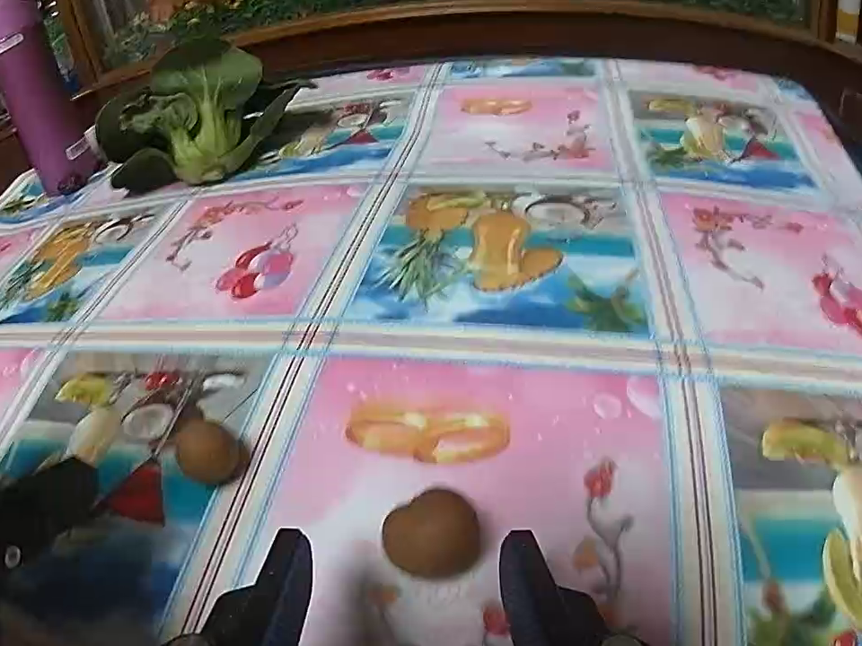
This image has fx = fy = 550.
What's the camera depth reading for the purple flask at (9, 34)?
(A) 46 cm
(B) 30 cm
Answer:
B
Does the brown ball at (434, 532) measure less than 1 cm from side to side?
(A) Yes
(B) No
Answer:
B
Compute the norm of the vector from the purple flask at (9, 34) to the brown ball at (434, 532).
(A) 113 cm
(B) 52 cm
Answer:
B
